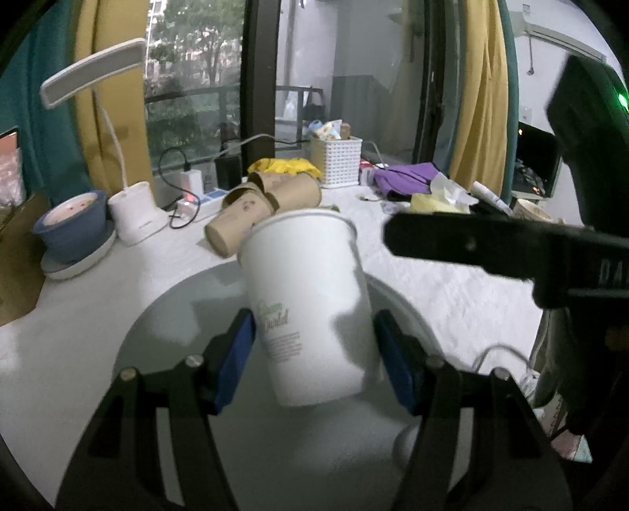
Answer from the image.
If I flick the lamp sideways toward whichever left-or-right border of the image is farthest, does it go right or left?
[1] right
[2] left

[1] right

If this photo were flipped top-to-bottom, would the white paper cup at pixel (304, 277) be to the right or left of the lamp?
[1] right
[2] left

[1] right

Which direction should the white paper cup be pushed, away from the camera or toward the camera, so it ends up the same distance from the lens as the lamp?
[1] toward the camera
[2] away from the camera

[2] away from the camera

